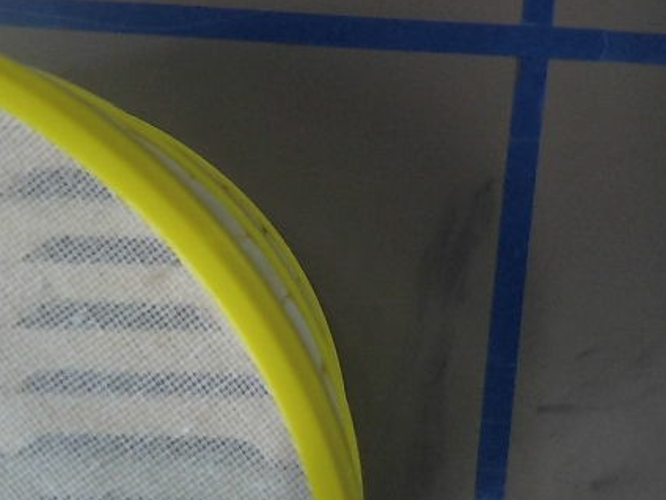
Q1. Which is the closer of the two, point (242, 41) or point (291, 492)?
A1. point (291, 492)

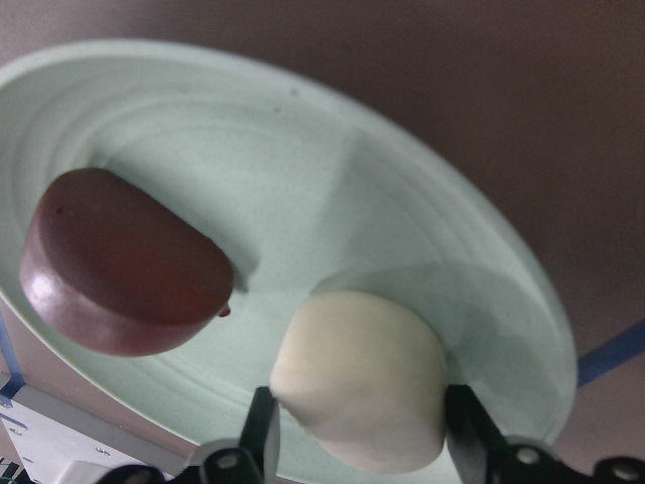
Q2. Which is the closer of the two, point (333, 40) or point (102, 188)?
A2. point (333, 40)

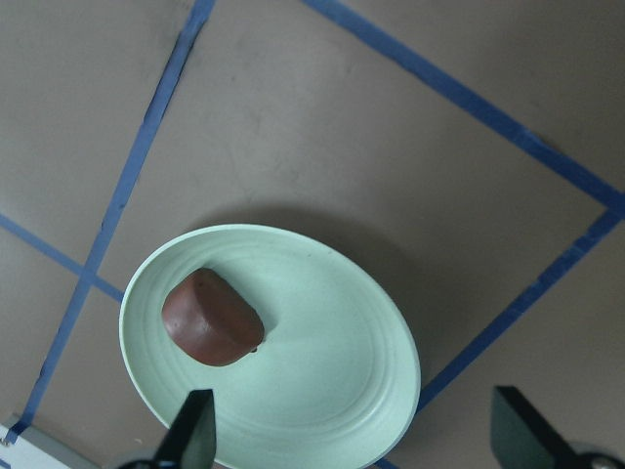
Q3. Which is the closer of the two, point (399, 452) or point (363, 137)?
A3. point (363, 137)

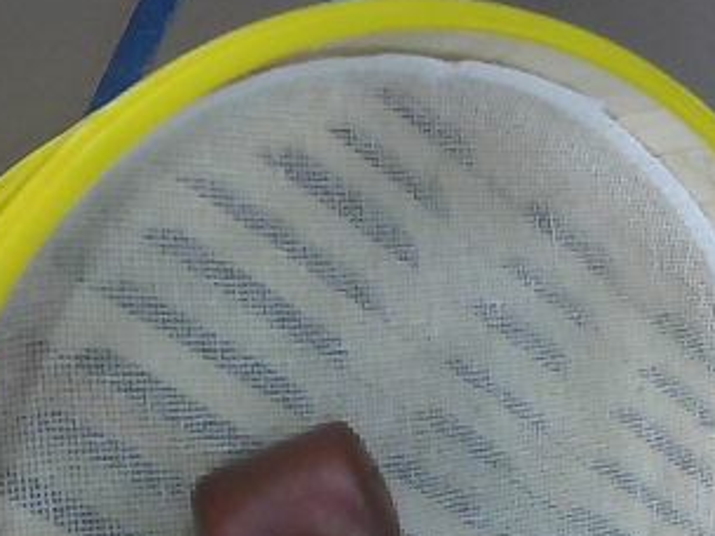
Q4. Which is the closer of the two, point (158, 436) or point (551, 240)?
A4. point (158, 436)

